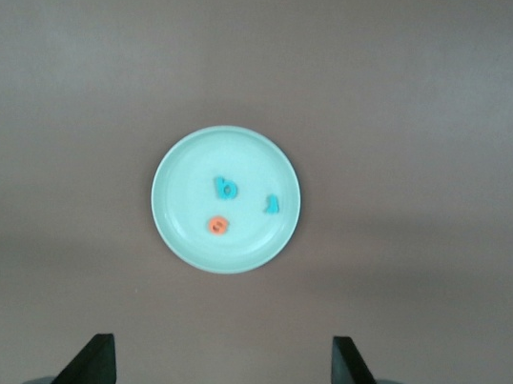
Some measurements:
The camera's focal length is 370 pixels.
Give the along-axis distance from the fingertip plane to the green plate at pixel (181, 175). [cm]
Approximately 35 cm

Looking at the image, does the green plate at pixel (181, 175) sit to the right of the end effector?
No

